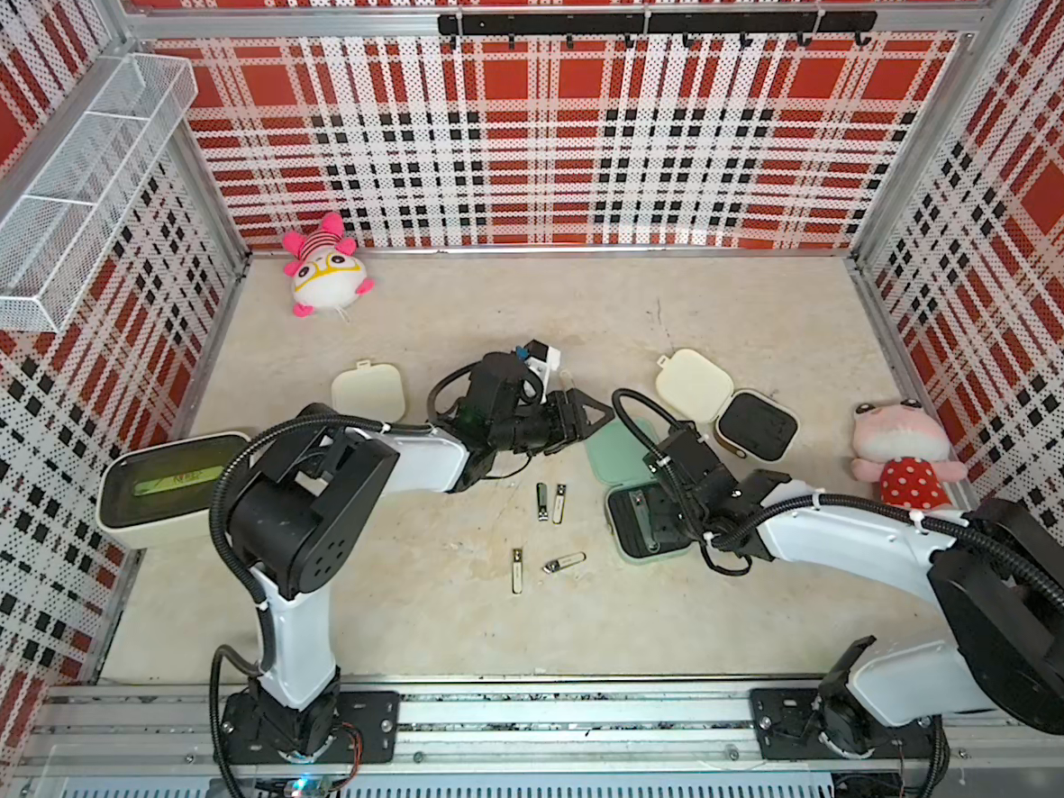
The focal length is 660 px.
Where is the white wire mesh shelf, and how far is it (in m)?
(32, 271), 0.698 m
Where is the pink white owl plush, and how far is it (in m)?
(326, 270), 1.104 m
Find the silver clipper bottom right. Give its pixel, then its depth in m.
(560, 563), 0.865 m
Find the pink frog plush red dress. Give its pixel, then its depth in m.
(902, 448), 0.919 m
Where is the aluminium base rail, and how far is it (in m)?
(521, 757), 0.742 m
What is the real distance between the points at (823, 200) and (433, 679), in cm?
100.2
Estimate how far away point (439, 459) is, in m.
0.670
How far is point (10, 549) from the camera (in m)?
0.726
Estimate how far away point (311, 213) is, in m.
1.218
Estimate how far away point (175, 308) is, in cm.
107.6
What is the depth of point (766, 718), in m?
0.751
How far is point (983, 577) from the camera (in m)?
0.445
